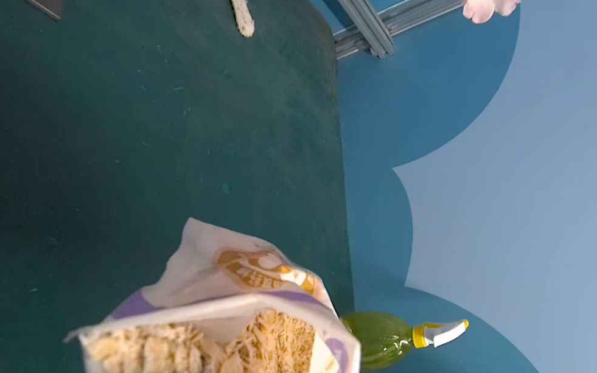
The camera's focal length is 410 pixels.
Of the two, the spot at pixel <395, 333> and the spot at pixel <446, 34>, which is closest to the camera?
the spot at pixel <395, 333>
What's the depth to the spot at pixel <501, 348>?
roughly 62.3 centimeters
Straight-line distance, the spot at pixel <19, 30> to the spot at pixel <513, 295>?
roughly 68.0 centimeters
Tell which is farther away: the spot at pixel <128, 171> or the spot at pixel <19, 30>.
the spot at pixel <128, 171>
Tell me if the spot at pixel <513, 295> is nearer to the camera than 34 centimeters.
no
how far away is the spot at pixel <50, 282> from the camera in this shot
roughly 29.0 centimeters
